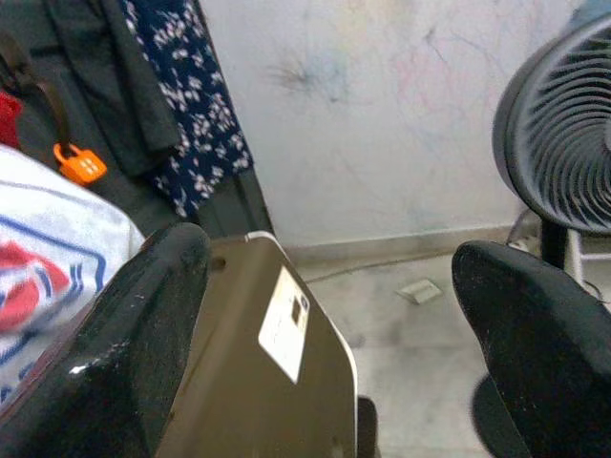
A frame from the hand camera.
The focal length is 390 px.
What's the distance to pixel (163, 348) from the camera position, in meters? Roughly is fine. Roughly 0.07m from the viewpoint.
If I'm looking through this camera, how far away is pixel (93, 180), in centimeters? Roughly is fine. The camera is 68cm from pixel (93, 180).
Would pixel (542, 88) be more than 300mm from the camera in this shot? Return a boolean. True
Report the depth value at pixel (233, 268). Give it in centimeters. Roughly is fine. Close to 34cm.
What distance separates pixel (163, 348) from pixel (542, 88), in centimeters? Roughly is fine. It comes to 52cm.
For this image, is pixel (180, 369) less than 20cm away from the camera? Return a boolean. True
